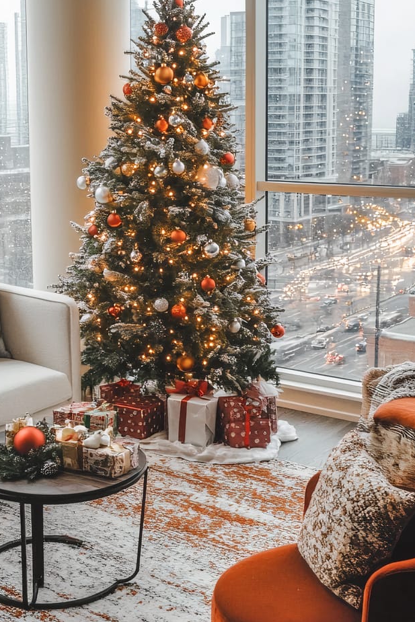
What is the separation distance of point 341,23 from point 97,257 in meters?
2.03

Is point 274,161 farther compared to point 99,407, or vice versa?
point 274,161

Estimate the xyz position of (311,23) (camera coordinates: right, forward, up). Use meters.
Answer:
(0.64, 4.87, 1.75)

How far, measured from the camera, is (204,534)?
3.51 m

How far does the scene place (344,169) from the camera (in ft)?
16.1

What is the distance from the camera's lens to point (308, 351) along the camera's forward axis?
5244mm

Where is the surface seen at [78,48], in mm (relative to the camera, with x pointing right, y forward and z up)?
(-805, 4928, 1640)

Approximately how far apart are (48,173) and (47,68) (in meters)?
0.66

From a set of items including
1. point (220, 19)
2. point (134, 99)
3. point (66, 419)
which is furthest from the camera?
point (220, 19)

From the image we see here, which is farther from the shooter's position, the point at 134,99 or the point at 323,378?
the point at 323,378

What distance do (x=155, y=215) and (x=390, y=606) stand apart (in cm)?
278

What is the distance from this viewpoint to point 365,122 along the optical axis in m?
4.81

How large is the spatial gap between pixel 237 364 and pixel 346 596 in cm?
244

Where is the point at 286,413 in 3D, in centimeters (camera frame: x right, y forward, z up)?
(48, 512, -63)

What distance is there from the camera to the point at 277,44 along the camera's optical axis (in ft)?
16.5

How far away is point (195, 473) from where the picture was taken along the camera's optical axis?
13.7 feet

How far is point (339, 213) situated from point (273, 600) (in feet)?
10.3

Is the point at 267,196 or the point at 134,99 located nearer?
the point at 134,99

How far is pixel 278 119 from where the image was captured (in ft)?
16.8

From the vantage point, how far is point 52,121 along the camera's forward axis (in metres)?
5.02

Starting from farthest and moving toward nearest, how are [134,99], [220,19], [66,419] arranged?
1. [220,19]
2. [134,99]
3. [66,419]

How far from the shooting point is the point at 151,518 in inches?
143

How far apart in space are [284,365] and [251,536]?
78.0 inches
